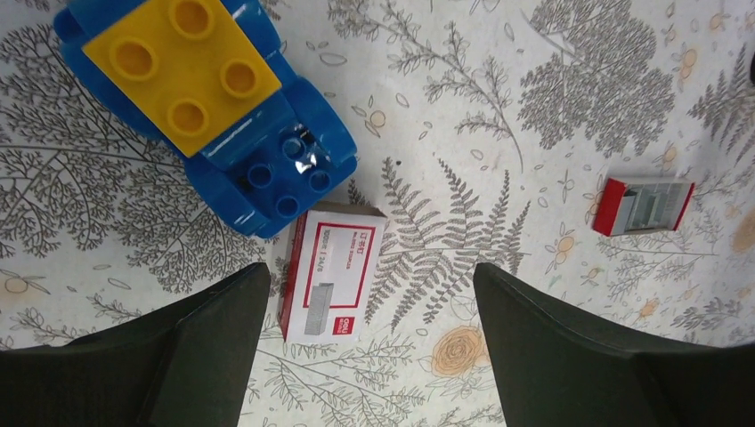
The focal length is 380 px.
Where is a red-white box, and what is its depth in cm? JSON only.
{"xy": [339, 229], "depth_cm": 16.8}
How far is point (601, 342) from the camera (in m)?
0.070
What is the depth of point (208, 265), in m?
0.169
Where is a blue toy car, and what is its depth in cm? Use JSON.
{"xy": [268, 166], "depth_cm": 14.0}
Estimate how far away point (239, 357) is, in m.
0.116
